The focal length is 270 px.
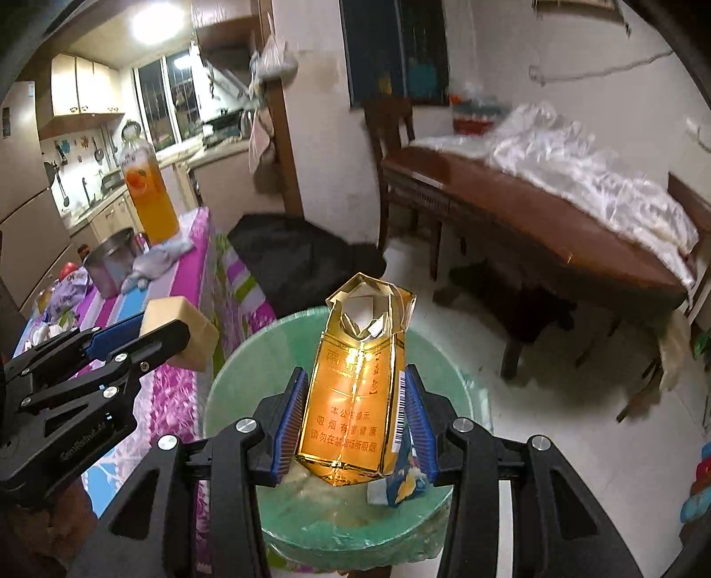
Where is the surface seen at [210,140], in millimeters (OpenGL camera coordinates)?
(-1127, 1269, -1615)

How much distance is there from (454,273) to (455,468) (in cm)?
121.4

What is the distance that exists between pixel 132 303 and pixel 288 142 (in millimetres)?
1187

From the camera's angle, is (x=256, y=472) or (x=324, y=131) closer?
(x=256, y=472)

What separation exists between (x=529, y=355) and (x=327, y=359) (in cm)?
117.9

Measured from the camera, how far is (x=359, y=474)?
103 millimetres

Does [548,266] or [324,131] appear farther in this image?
[324,131]

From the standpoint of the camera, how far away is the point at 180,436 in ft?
0.672

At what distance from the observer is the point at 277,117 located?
1102 mm

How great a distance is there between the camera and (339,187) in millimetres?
1494

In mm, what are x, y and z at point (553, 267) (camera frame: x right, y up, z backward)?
(304, 55, -336)

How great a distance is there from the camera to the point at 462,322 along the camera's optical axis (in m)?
1.209

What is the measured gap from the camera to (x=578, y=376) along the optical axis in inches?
34.15

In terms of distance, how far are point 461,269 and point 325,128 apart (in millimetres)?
1015

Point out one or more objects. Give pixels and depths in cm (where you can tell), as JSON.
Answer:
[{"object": "sponge", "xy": [201, 347]}, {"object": "opened gold cigarette pack", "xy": [356, 391], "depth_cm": 12.1}]

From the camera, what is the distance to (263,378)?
304 millimetres

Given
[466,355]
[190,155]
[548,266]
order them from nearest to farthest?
[548,266] → [466,355] → [190,155]

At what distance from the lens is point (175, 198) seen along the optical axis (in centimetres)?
241.3
